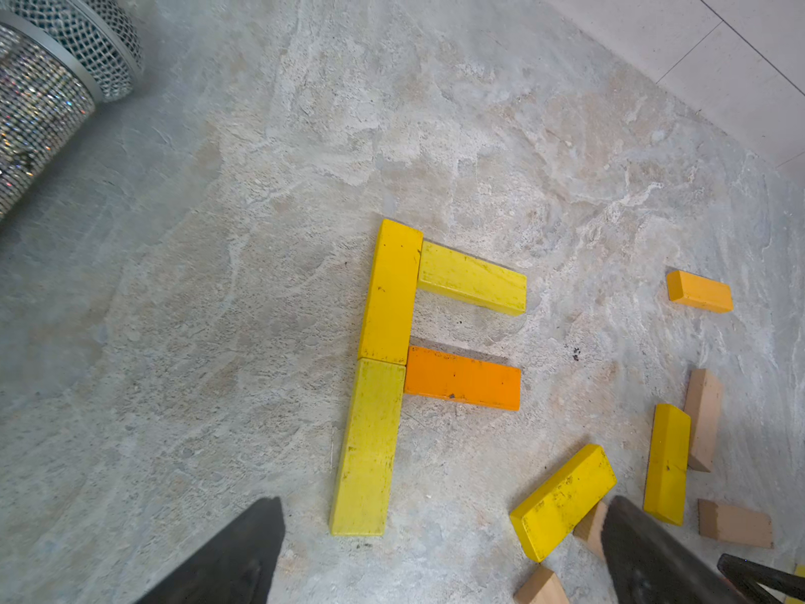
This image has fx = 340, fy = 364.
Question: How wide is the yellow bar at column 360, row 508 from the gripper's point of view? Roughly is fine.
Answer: 0.03 m.

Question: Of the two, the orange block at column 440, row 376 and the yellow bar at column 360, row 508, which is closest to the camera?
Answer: The yellow bar.

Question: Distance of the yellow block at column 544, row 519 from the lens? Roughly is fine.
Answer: 0.22 m.

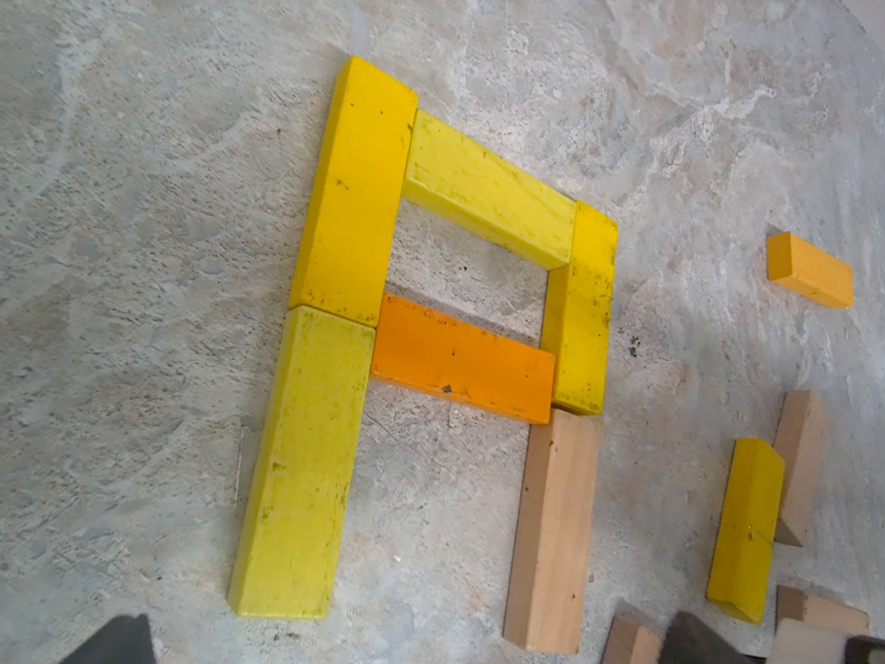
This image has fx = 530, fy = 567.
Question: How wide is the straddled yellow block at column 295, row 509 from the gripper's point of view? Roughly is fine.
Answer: 0.03 m.

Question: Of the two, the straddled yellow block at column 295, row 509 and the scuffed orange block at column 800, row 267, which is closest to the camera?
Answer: The straddled yellow block.

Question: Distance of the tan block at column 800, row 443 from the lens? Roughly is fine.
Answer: 0.32 m.

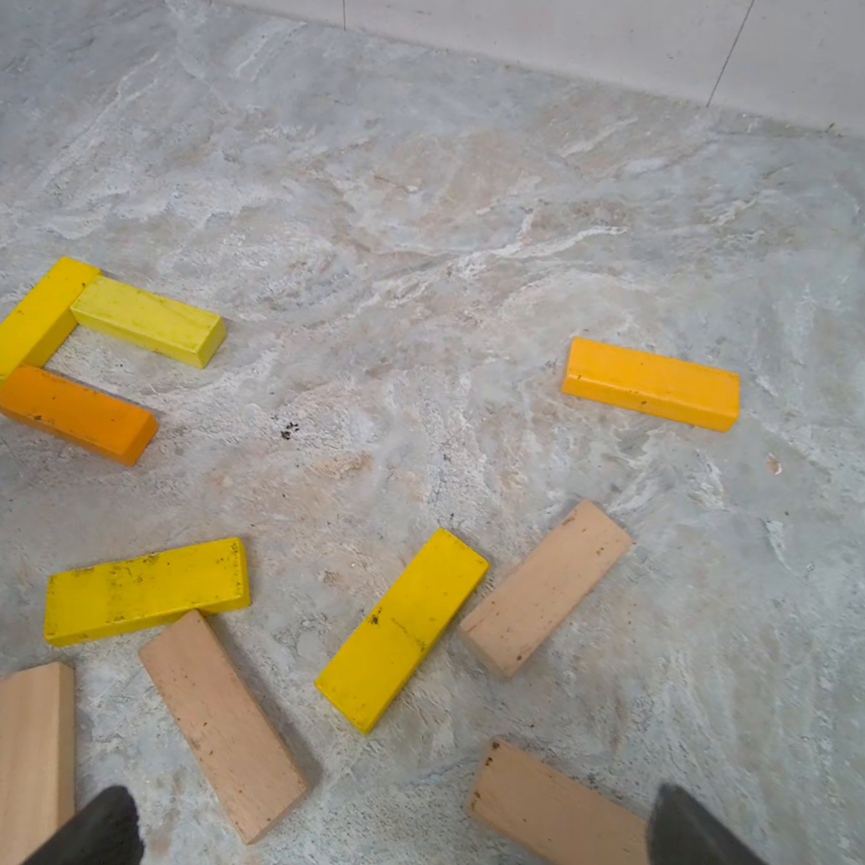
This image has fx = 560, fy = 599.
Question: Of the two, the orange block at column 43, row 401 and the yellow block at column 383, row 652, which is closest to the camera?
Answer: The yellow block.

